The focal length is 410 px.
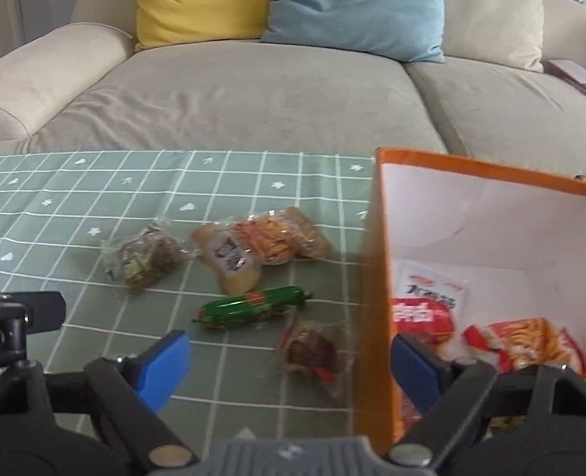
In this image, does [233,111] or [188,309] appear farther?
[233,111]

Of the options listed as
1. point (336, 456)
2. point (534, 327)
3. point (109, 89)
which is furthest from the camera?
point (109, 89)

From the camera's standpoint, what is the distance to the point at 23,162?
0.522 meters

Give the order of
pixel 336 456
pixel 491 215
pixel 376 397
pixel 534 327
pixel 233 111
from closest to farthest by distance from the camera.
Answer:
pixel 336 456 → pixel 376 397 → pixel 534 327 → pixel 491 215 → pixel 233 111

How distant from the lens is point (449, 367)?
93 mm

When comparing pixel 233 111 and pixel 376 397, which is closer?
pixel 376 397

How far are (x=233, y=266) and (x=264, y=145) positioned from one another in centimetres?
27.0

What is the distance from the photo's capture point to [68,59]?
79.9 cm

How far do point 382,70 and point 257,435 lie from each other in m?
0.768

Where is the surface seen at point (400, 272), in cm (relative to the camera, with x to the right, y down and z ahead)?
(9.7, 3.1, 36.1)

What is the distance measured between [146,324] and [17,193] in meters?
0.317

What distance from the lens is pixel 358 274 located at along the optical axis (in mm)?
362

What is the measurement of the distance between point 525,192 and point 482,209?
1.67 inches

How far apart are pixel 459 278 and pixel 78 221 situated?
0.406m

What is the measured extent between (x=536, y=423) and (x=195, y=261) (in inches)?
13.52

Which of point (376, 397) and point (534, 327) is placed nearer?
point (376, 397)

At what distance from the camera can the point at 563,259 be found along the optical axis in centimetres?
34.2

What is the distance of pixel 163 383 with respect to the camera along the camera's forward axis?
10.3 cm

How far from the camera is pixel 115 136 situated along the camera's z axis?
591mm

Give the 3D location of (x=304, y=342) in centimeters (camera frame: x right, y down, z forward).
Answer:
(0.8, 7.0, 26.8)

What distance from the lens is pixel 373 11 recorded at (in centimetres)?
84.9

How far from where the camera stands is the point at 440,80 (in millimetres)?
770

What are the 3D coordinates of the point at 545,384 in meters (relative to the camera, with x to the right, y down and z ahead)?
(0.055, 0.032, 0.072)
